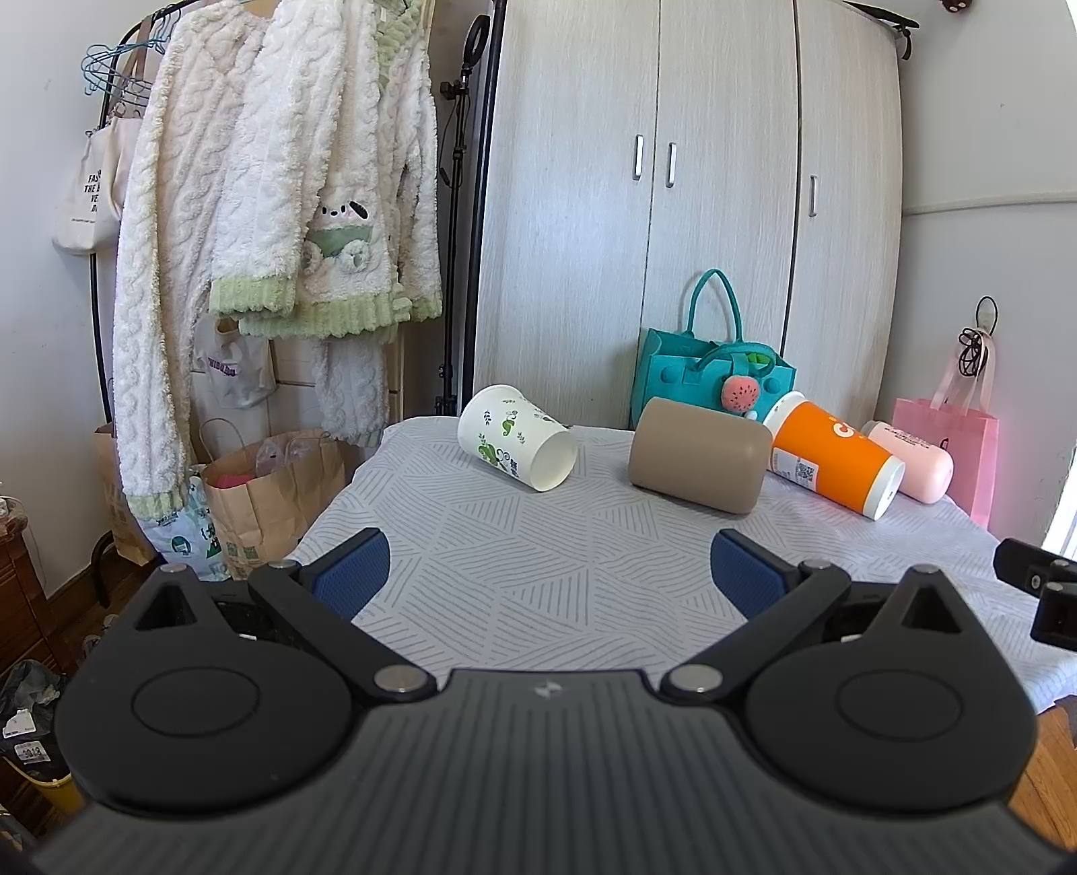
nearer to lens (the tan cup / the table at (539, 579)):
the table
width of the tan cup in scene:
75 mm
